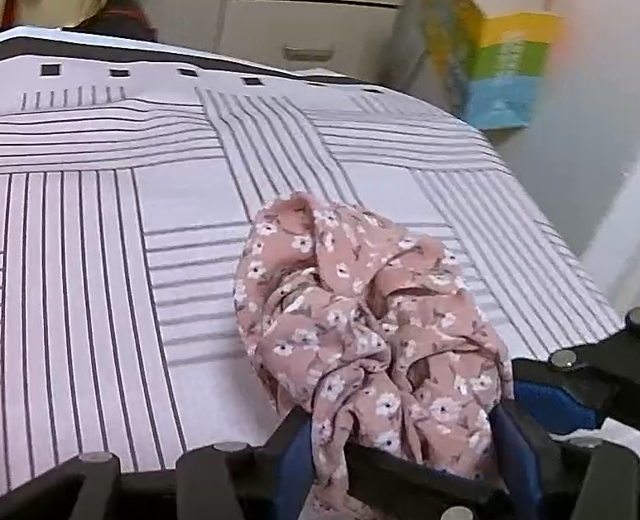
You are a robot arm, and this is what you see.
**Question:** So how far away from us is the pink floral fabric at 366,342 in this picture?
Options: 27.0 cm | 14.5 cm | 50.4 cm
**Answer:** 14.5 cm

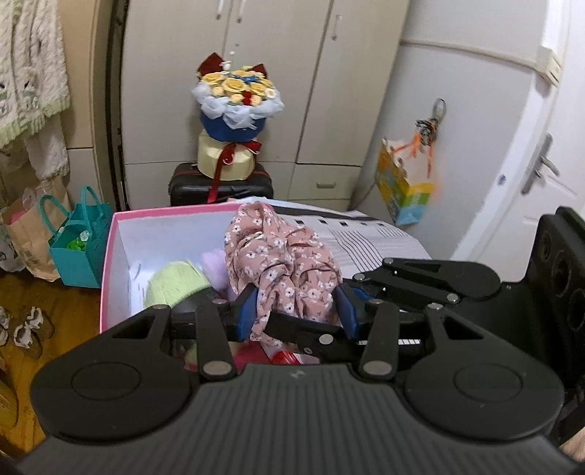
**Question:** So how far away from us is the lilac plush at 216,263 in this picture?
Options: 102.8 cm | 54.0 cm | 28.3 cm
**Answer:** 28.3 cm

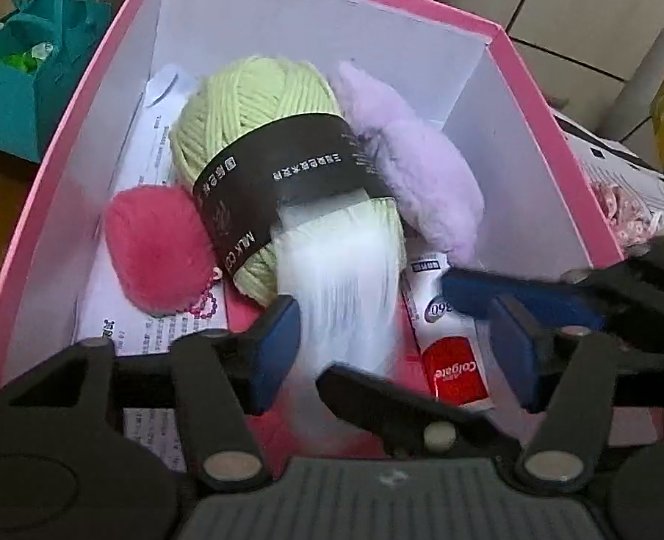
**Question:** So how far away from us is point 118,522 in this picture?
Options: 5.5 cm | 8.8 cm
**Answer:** 5.5 cm

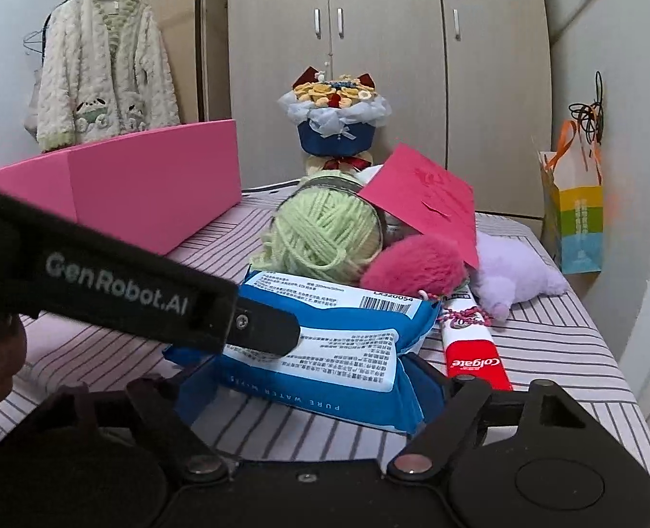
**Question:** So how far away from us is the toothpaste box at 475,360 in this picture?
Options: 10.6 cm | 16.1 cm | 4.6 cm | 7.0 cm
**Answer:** 16.1 cm

